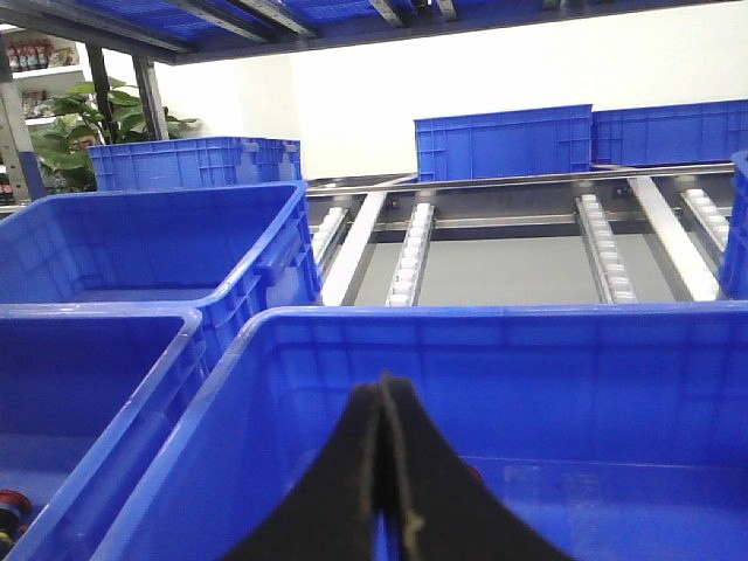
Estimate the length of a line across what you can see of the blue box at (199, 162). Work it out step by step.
Real size ≈ 61.7 cm
Edge pixels: (94, 169), (299, 156)
Size in pixels = √((299 − 94)² + (169 − 156)²) = 205 px
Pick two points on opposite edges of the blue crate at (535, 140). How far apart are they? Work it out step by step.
Real size ≈ 40.1 cm
Edge pixels: (417, 151), (590, 137)
Size in pixels = √((590 − 417)² + (151 − 137)²) = 174 px
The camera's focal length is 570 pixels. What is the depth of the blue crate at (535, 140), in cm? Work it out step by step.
Distance = focal length × real size ÷ size in pixels = 570 × 40.1 ÷ 174 = 131.4 cm
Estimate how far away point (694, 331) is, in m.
0.42
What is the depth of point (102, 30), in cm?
165.4
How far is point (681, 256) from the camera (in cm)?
76.6
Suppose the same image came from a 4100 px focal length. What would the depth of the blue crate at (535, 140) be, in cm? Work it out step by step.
Distance = focal length × real size ÷ size in pixels = 4100 × 40.1 ÷ 174 = 944.9 cm
